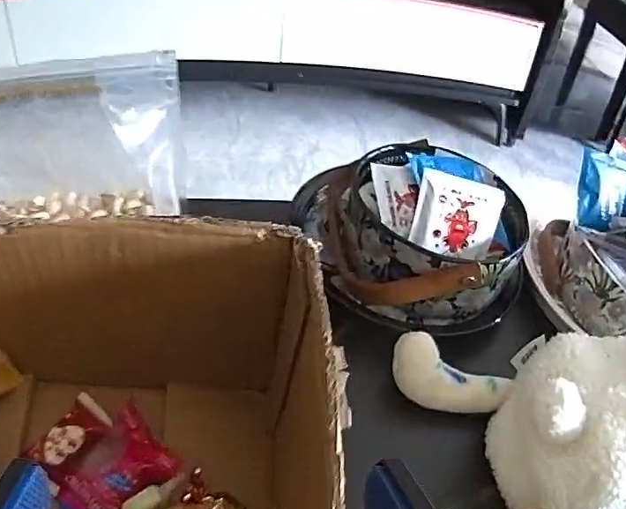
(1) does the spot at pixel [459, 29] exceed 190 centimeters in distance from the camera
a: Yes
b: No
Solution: b
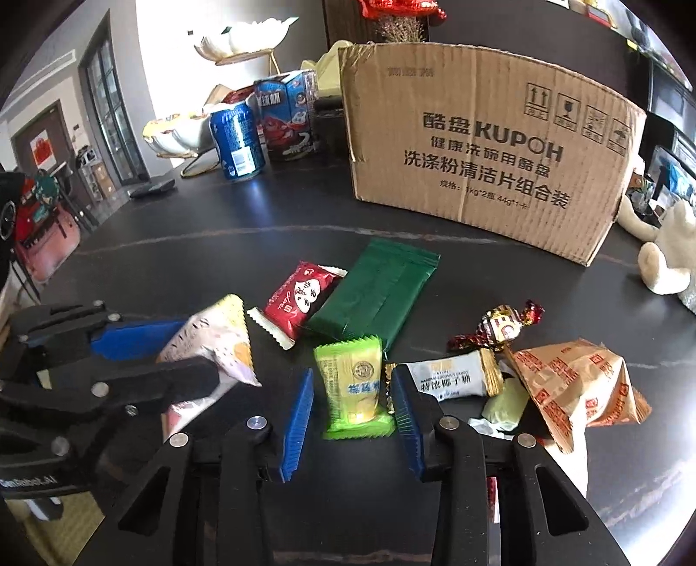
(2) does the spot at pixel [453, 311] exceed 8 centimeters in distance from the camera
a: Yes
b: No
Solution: a
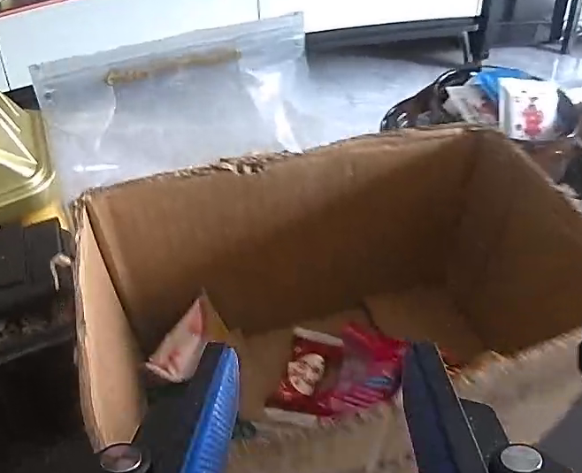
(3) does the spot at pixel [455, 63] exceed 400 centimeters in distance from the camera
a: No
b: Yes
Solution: a
